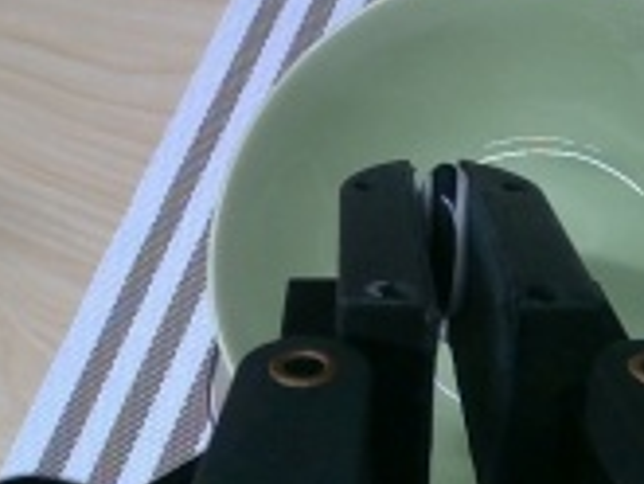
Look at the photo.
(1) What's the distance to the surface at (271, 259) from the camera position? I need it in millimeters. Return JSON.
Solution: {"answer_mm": 208}
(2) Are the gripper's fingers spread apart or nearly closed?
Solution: The gripper's fingers are nearly closed, with only a narrow gap between them.
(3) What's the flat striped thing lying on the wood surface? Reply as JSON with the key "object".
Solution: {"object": "striped cloth or placemat"}
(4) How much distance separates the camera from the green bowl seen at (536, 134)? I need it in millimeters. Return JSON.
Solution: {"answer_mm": 220}
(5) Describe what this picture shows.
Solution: A black two-finger gripper is over a light green bowl, which sits on a white and brown striped mat on a light wood surface.
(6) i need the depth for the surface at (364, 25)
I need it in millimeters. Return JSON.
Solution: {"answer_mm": 205}
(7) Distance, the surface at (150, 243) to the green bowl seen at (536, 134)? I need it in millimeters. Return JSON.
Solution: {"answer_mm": 147}
